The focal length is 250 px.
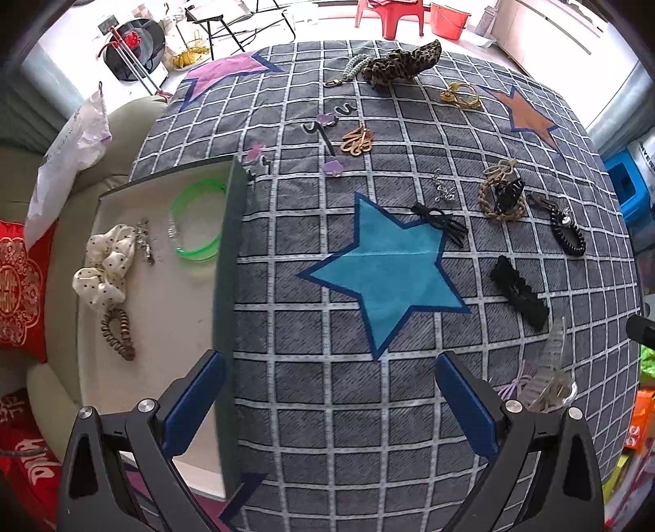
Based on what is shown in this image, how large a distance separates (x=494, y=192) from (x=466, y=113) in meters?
0.121

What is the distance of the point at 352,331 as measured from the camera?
188 millimetres

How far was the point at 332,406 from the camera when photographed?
0.176 metres

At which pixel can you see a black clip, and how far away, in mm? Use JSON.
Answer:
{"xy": [518, 293], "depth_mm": 180}

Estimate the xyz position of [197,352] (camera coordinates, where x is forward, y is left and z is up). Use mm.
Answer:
(189, 113, -62)

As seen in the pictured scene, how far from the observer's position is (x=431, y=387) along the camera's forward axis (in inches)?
6.85

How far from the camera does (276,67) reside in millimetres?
270

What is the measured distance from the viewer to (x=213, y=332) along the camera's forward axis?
0.160 metres

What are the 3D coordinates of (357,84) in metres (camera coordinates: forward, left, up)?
(0.246, -0.034, 0.244)

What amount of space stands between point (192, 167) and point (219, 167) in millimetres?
31

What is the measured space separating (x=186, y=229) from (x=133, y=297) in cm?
9.3

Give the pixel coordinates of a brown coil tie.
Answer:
(119, 332)

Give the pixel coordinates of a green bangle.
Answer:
(196, 221)

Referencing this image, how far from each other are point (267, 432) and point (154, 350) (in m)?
0.130

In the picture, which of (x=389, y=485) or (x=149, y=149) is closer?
(x=389, y=485)

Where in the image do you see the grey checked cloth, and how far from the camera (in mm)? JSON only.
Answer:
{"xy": [368, 409], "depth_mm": 174}

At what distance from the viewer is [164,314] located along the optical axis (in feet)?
0.647

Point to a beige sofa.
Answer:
(85, 183)

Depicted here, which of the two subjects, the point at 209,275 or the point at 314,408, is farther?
the point at 209,275

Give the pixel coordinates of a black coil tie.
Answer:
[566, 233]

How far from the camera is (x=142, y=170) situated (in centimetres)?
24.2

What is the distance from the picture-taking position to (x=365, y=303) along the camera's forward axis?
0.192 metres

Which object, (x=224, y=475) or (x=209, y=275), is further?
(x=209, y=275)
